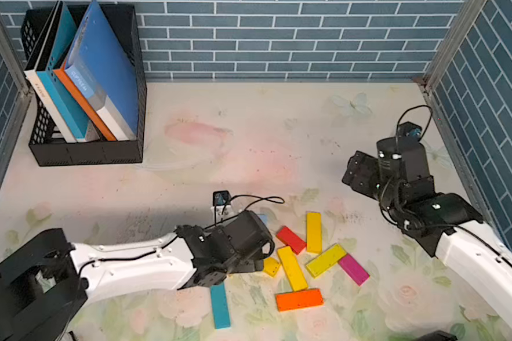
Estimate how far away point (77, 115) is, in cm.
93.7
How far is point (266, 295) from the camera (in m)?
0.857
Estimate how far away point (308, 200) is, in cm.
100.1
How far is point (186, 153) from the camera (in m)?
1.089
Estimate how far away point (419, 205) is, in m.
0.590
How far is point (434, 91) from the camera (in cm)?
128.0
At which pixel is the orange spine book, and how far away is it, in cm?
(94, 119), 94.4 cm
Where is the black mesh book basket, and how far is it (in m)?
(51, 145), 1.104 m
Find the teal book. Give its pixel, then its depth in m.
(65, 105), 0.893 m
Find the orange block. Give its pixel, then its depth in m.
(290, 301), 0.851 m
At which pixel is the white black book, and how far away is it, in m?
(58, 121), 0.933 m
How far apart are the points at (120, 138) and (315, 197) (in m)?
0.476
